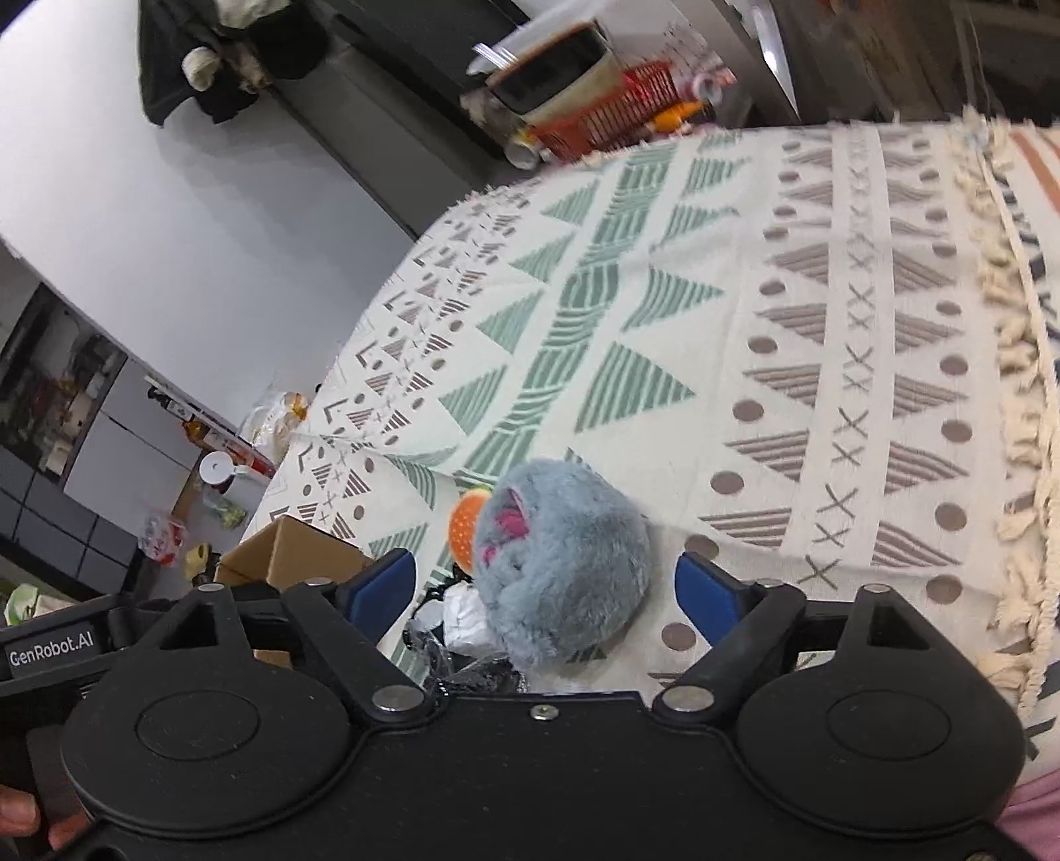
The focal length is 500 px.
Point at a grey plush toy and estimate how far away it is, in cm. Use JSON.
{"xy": [561, 545], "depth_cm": 20.8}
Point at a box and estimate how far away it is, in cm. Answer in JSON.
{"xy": [289, 551], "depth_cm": 31.1}
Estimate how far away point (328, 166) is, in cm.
138.3
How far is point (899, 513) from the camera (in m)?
0.186
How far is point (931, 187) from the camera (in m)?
0.247
